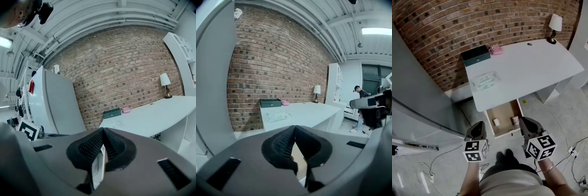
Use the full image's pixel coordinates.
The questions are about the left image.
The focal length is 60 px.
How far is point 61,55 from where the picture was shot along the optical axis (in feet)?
3.895

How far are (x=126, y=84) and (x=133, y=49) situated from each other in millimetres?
730

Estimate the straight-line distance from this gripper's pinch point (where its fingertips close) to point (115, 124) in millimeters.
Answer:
419

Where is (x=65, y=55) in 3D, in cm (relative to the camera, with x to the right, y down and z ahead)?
(-80.8, -102.7, 114.9)

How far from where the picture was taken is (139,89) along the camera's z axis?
79.9 centimetres

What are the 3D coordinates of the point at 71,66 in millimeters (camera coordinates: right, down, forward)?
(-574, -676, 1098)

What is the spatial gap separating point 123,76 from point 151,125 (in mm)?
793

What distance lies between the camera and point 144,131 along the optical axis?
0.295 meters

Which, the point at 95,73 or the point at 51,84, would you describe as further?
the point at 95,73

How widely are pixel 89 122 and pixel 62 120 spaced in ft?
1.748

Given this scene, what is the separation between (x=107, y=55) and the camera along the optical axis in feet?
2.978

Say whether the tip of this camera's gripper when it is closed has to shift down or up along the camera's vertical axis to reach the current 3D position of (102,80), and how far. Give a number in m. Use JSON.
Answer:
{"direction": "up", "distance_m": 0.340}

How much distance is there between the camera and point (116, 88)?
89.1 cm

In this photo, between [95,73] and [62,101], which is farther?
[95,73]

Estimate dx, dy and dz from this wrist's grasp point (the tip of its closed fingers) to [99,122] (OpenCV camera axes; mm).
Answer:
(18, 386, 877)

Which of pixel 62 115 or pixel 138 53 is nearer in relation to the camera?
pixel 62 115

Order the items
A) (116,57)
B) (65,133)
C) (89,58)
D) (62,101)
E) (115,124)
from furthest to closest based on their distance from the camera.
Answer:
(89,58), (116,57), (62,101), (65,133), (115,124)

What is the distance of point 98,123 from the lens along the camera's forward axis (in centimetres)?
98.9

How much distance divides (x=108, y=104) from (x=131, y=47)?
45.63 inches

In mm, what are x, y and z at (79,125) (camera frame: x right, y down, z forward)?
(-295, 435, 862)

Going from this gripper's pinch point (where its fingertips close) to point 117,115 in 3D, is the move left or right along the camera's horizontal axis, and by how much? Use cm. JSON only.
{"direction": "right", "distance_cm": 26.6}

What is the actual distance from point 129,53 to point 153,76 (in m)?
0.597

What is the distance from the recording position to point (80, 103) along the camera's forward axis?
1059mm

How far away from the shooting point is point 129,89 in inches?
33.12

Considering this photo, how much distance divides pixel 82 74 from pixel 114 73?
0.584 metres

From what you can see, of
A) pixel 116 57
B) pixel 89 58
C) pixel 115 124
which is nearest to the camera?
pixel 115 124

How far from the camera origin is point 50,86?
56.0 cm
